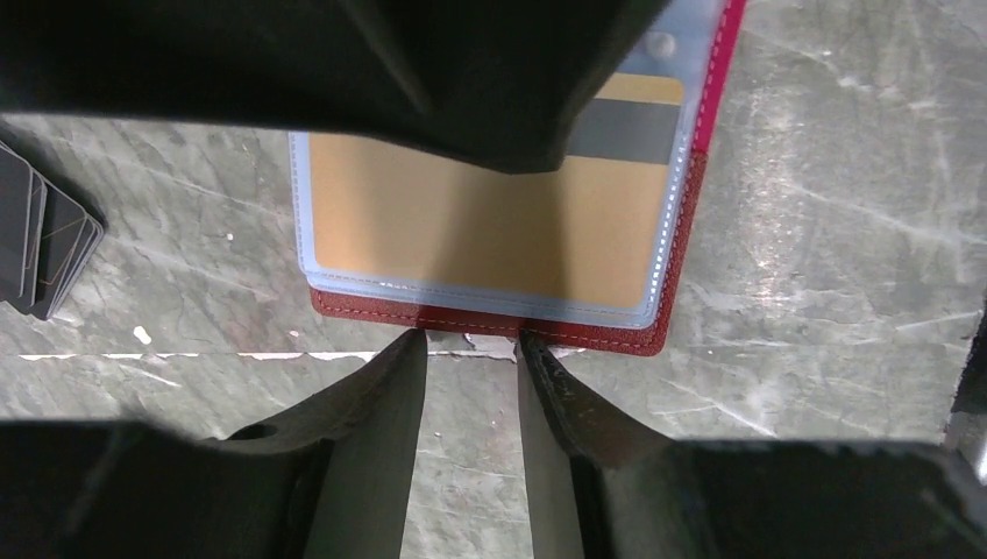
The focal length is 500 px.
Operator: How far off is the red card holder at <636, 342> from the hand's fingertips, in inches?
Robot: 2
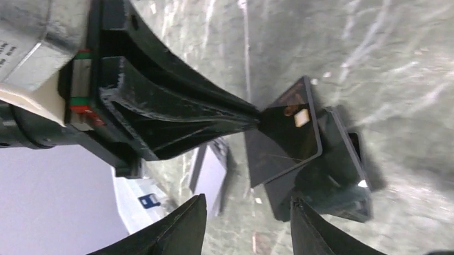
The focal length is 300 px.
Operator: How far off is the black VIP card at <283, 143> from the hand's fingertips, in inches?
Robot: 3
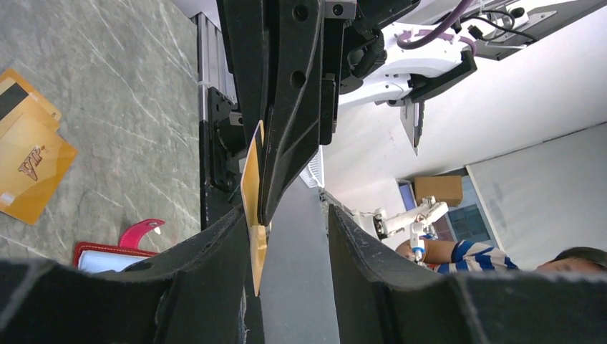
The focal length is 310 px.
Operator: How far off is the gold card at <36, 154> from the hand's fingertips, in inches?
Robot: 10
